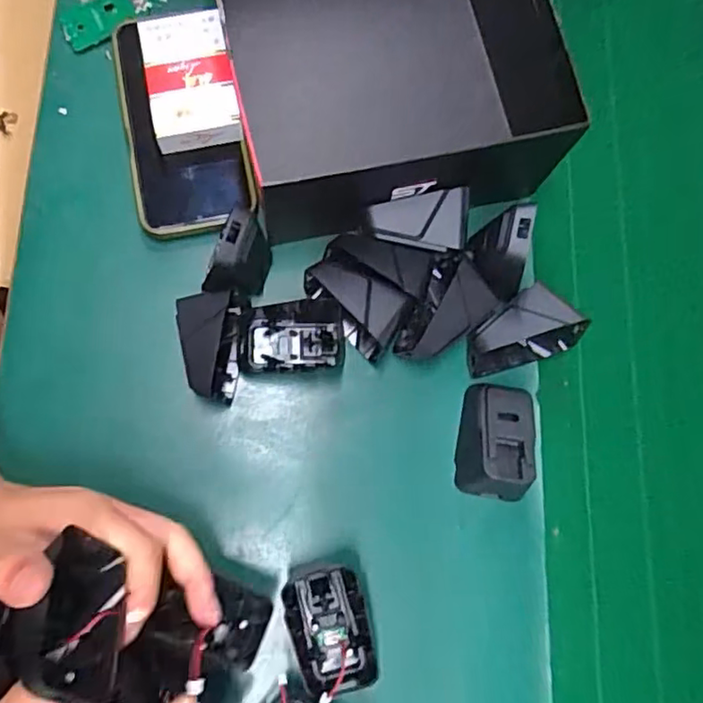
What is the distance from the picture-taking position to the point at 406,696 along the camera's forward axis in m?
0.360

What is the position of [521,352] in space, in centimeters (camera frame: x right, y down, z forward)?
(10.9, 0.0, 40.3)

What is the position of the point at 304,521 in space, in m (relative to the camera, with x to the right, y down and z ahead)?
(-0.030, 0.105, 0.373)

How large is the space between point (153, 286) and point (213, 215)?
6.2cm

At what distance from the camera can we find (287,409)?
38.1cm

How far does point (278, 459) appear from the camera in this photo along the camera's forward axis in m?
0.376

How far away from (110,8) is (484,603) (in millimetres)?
475

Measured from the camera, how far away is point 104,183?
39.4cm

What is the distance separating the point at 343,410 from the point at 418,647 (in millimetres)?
146

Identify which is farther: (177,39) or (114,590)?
(177,39)

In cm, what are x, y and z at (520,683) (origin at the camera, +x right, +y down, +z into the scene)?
(9.6, 19.1, 36.3)

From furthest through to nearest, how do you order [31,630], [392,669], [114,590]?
1. [392,669]
2. [114,590]
3. [31,630]

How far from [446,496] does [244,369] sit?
0.148 m

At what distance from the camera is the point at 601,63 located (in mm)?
610

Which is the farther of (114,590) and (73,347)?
(73,347)

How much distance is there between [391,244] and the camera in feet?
1.233

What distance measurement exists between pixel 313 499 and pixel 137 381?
0.135 m

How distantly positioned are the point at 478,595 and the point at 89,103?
16.43 inches

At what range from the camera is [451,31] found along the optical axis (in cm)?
43.3

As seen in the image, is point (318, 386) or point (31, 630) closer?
point (31, 630)

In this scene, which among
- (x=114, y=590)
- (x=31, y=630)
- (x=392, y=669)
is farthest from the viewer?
(x=392, y=669)

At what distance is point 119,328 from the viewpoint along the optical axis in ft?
1.252

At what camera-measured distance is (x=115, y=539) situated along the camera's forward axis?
0.289 m
